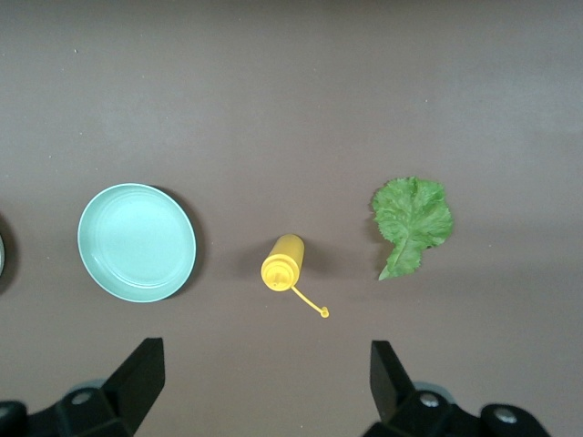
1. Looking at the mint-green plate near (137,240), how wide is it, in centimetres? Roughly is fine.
20 centimetres
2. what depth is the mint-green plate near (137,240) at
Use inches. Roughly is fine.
23 inches
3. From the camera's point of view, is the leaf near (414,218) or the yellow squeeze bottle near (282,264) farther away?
the leaf
